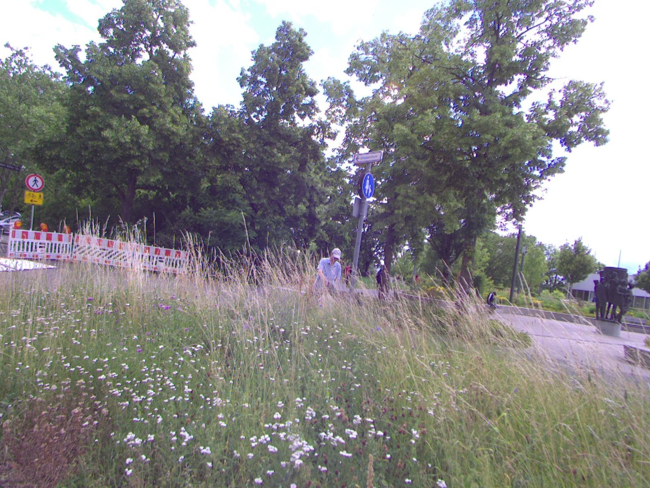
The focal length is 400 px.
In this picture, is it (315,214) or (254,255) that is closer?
(254,255)

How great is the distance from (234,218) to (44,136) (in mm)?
7947

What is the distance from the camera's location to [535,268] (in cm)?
4372

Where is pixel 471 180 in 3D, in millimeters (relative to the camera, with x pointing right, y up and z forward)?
(4173, 1729, 11757)

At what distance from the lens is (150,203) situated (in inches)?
762

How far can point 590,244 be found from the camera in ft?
107

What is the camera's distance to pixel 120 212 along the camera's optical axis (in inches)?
742

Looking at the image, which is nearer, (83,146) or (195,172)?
(83,146)

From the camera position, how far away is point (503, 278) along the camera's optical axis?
74.6 metres

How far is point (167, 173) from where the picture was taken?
16.8m

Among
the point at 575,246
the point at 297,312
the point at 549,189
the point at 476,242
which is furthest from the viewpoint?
the point at 575,246

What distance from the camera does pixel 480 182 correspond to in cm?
1190

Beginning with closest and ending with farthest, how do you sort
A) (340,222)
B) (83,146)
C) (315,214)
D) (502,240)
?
(83,146), (315,214), (340,222), (502,240)

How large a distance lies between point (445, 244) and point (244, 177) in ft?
55.1

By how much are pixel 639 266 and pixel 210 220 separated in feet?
114

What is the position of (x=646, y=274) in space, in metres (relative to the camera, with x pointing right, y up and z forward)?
(25.31, -2.33, 32.99)

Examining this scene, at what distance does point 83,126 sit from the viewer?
1714 centimetres

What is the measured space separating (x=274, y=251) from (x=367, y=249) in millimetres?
30301

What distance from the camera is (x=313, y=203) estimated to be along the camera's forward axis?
19235 mm

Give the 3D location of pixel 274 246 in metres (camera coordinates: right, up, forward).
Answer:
(-2.71, -0.14, 21.00)

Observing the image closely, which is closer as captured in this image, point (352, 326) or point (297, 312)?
point (297, 312)

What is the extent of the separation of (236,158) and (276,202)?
312 cm

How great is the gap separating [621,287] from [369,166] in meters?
20.2
